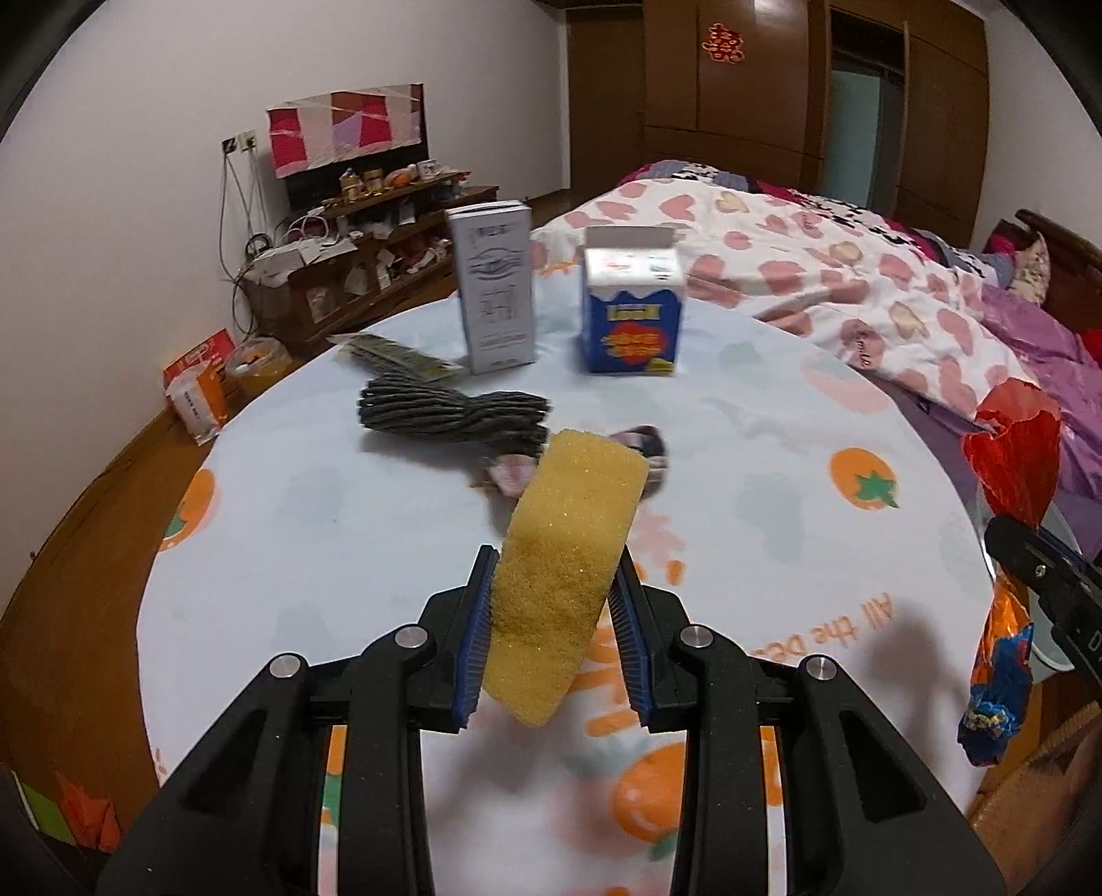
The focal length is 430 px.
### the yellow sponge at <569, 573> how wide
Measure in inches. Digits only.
1.1

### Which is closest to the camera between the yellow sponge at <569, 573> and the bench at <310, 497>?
yellow sponge

